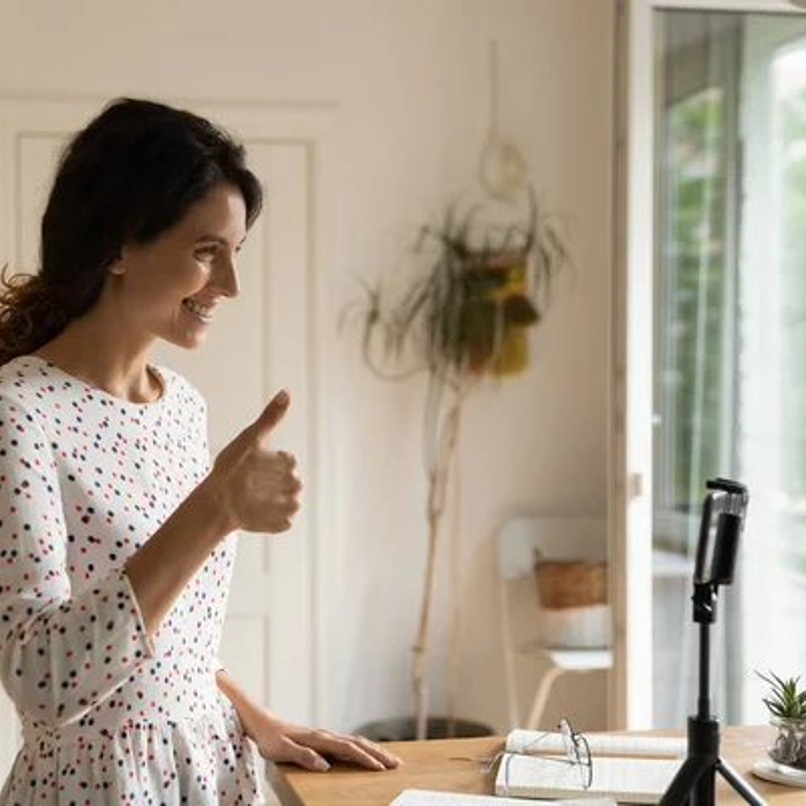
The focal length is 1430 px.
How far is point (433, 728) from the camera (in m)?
3.883
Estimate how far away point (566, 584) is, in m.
3.809
